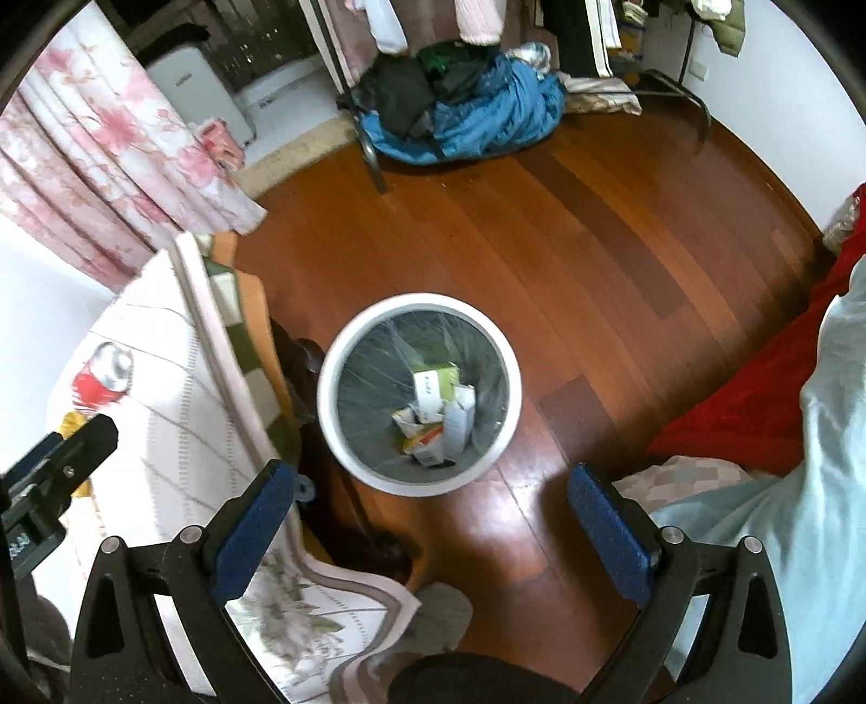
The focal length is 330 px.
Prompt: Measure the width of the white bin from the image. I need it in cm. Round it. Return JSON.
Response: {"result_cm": 25}

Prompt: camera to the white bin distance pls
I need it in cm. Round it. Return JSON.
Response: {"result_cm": 41}

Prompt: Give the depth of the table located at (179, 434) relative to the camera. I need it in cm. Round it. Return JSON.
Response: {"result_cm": 25}

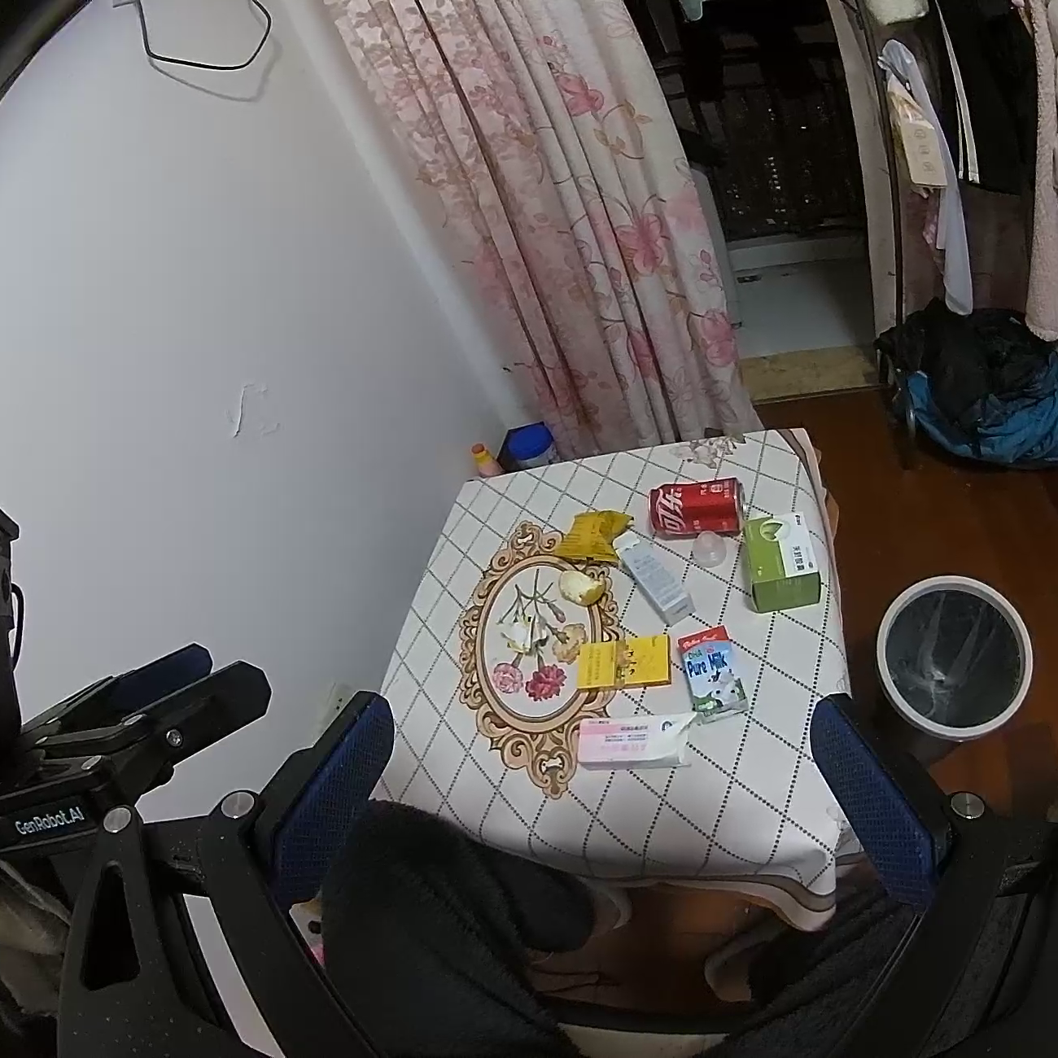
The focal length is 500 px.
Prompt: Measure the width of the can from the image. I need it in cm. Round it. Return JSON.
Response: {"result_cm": 6}

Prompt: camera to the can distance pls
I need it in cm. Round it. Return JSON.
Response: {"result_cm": 57}

